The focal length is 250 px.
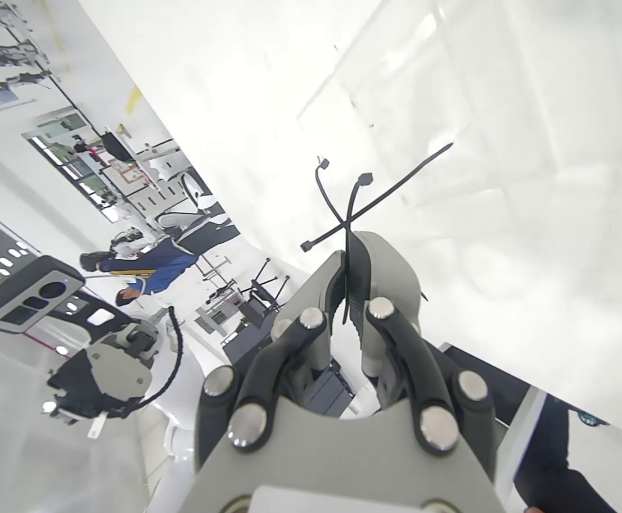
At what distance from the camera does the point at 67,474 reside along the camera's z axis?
4.549 metres

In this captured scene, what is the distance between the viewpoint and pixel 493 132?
0.339 feet

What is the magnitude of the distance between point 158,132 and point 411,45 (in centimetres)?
425.9

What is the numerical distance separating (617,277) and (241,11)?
0.915 ft

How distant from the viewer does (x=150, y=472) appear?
5766mm

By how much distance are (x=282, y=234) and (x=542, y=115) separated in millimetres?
376

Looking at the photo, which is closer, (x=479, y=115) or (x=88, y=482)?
(x=479, y=115)

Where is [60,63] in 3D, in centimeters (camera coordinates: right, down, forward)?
(-381.2, -301.3, 436.4)

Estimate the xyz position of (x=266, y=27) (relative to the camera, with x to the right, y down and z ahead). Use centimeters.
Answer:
(-2.9, -15.7, 17.3)

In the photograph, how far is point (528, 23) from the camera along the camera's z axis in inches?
2.96

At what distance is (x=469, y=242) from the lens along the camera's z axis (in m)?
0.152

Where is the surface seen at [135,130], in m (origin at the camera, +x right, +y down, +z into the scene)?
(-2.577, -1.912, 4.142)

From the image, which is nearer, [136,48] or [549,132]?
[549,132]

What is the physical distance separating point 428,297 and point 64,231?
677.3cm

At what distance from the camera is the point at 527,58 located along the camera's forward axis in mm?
80

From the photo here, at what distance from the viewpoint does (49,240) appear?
5.170 m

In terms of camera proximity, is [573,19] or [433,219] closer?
[573,19]

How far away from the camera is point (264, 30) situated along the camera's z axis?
0.175 metres

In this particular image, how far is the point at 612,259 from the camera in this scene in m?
0.097

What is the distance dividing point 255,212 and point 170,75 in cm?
21.6

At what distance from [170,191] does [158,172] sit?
0.797 ft

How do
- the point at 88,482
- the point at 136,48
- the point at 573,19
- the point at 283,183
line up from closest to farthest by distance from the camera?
the point at 573,19 < the point at 283,183 < the point at 136,48 < the point at 88,482

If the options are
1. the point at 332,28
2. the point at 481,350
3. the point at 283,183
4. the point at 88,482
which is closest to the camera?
the point at 332,28
